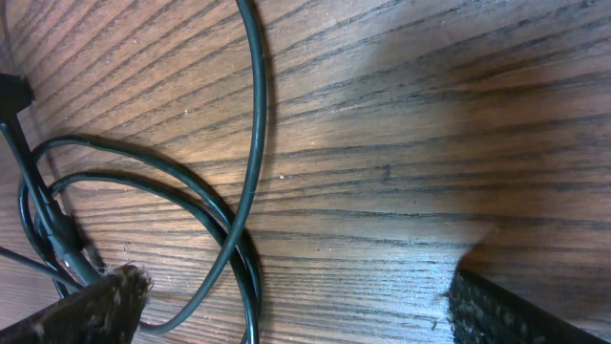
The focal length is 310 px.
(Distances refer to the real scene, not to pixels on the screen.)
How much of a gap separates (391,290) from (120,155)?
0.436 feet

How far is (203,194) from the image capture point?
0.128m

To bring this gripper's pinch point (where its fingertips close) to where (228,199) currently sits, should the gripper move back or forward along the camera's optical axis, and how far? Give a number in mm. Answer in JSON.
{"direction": "forward", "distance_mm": 31}

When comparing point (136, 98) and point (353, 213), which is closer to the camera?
point (353, 213)

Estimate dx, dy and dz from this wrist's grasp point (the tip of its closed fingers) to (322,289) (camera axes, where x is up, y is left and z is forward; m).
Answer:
(-0.011, -0.008, 0.025)

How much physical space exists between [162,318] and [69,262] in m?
0.064

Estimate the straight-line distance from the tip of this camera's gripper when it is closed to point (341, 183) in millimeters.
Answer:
34

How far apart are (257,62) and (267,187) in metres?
0.044

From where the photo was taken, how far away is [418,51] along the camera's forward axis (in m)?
0.081

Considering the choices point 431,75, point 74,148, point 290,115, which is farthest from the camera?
point 74,148

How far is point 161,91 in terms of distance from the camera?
0.402ft

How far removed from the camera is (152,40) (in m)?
0.117

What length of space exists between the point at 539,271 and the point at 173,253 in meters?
0.147

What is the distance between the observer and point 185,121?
0.401ft

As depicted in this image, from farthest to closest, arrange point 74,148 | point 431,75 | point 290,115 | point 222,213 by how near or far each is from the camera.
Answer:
point 74,148 > point 222,213 > point 290,115 > point 431,75

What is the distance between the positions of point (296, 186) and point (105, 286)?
0.062 m

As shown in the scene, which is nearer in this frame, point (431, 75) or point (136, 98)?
point (431, 75)

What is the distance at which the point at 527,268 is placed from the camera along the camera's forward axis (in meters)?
0.087

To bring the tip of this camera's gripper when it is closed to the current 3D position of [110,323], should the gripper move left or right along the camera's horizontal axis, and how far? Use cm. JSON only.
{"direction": "left", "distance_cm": 4.8}

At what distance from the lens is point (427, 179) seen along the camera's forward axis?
90mm

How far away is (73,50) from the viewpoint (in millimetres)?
137

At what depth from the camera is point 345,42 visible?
0.088 meters

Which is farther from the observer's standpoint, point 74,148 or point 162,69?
point 74,148

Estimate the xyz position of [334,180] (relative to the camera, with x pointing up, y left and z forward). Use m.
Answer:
(-0.003, -0.011, 0.103)

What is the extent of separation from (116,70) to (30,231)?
143 mm

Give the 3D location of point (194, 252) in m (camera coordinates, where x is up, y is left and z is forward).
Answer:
(-0.039, 0.051, 0.145)

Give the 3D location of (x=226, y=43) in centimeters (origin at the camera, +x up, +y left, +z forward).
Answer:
(4.3, 2.6, 10.4)
